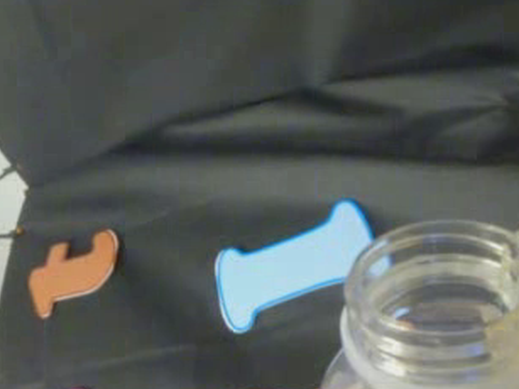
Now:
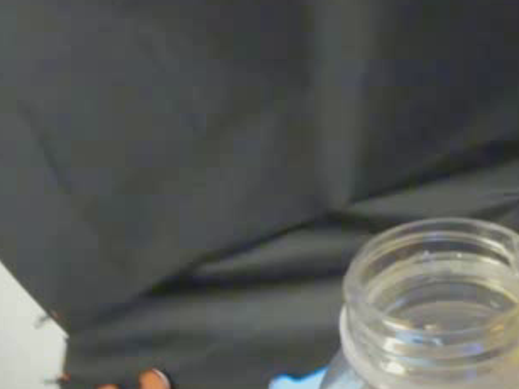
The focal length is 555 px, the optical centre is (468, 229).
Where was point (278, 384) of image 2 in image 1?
[225, 256]
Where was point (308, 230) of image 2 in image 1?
[280, 103]
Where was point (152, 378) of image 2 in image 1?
[104, 238]
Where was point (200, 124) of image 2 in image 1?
out of view
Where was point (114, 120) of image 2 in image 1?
out of view
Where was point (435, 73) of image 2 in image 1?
out of view
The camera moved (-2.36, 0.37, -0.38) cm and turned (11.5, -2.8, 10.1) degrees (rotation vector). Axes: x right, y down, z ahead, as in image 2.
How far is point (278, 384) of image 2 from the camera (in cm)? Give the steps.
In image 1: (225, 256)
Lens distortion: too large to triangulate
Depth ~ 86.2 cm
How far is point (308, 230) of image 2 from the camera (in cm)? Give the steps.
In image 1: (280, 103)
Lens distortion: too large to triangulate
Depth ~ 108.8 cm
